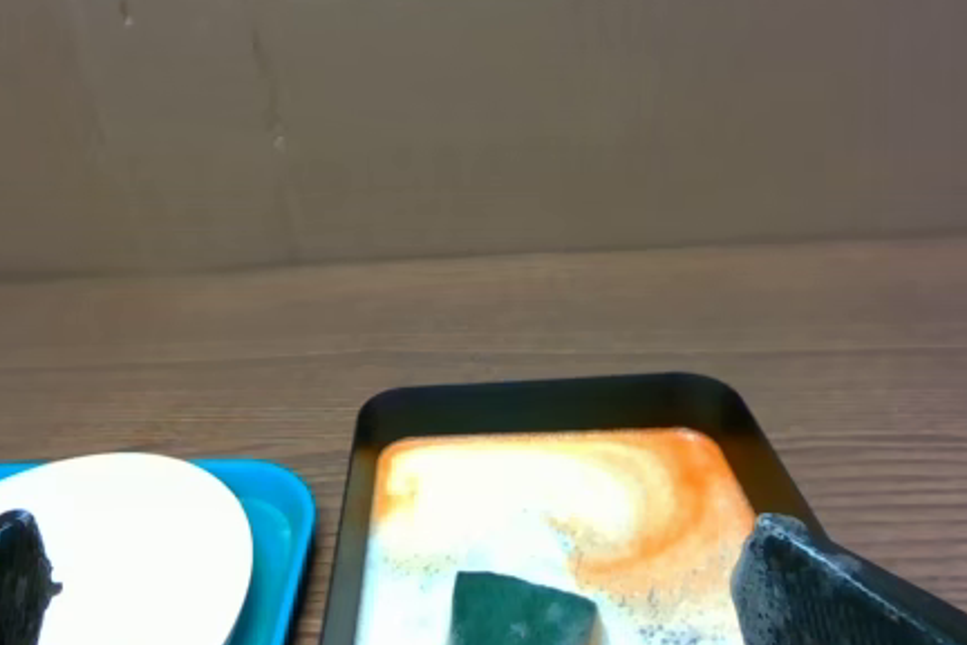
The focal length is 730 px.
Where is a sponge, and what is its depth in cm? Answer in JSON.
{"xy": [524, 628], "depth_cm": 25.6}
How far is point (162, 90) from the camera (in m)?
0.59
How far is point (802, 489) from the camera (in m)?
0.34
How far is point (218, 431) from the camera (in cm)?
44.0
